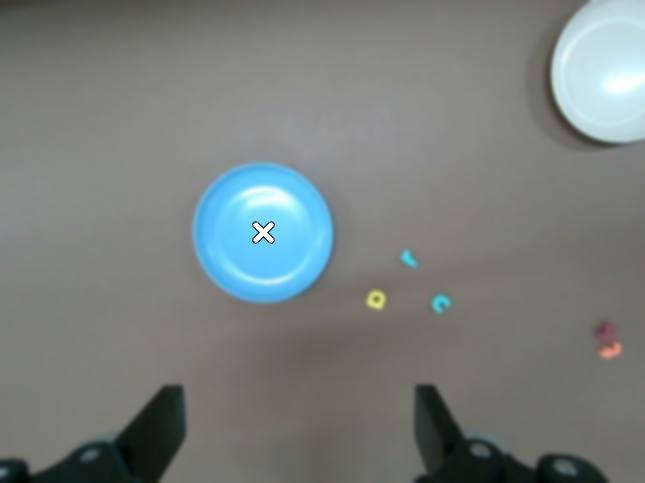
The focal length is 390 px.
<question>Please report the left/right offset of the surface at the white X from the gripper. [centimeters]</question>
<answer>For the surface at the white X: 8.1 centimetres to the left.</answer>
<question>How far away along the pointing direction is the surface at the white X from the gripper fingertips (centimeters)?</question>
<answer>About 41.4 centimetres.</answer>
